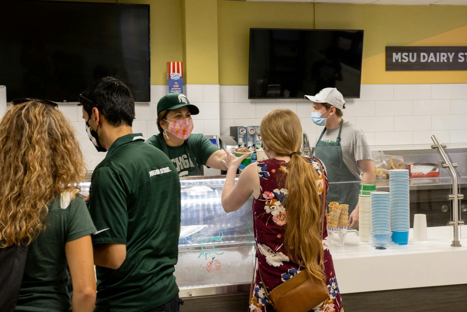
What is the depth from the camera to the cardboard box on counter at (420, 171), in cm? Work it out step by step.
Edge pixels: (405, 168), (438, 167)
Real span across the view ≈ 19.4 cm
Span in pixels = sqrt((438 - 405)^2 + (168 - 167)^2) = 33 px
Focal length ≈ 420 px
Distance from the camera = focal length * real span / span in pixels = 420 * 19.4 / 33 = 246.9 cm
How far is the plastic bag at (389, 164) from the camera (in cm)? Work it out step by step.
Edge pixels: (373, 164), (404, 164)
Real span across the view ≈ 18.2 cm
Span in pixels = 404 - 373 = 31 px
Distance from the camera = focal length * real span / span in pixels = 420 * 18.2 / 31 = 246.6 cm
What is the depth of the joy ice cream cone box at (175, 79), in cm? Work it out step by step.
Edge pixels: (174, 61), (175, 92)
Real span across the view ≈ 34.0 cm
Span in pixels = sqrt((175 - 174)^2 + (92 - 61)^2) = 31 px
Distance from the camera = focal length * real span / span in pixels = 420 * 34.0 / 31 = 460.6 cm
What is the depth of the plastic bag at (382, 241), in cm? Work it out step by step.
Edge pixels: (371, 242), (394, 243)
Real span across the view ≈ 12.7 cm
Span in pixels = sqrt((394 - 371)^2 + (243 - 242)^2) = 23 px
Distance from the camera = focal length * real span / span in pixels = 420 * 12.7 / 23 = 231.9 cm
